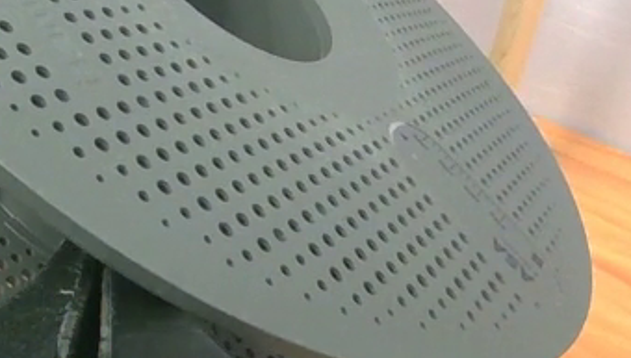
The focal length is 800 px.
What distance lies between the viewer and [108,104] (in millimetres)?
116

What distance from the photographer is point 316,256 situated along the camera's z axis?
0.417 feet

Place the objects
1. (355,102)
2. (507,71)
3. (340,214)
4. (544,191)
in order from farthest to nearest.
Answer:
(507,71) > (544,191) > (355,102) > (340,214)

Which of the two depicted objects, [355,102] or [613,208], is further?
[613,208]

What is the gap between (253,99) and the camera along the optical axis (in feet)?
0.466

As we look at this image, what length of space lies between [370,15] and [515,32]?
0.340 meters

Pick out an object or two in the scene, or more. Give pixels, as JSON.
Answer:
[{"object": "faint pale strand", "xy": [459, 190]}]

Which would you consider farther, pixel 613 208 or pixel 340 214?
pixel 613 208

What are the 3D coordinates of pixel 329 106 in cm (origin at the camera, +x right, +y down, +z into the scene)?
(0.2, -1.4, 15.8)

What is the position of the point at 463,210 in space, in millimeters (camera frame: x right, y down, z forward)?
(27, 6, 166)

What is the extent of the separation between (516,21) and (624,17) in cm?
12.4

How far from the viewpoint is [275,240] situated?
4.78 inches

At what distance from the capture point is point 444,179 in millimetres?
170

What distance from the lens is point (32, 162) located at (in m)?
0.099

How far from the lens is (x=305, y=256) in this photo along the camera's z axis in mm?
124

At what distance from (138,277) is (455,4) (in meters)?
0.601

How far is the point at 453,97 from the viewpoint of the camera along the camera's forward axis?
0.656 feet
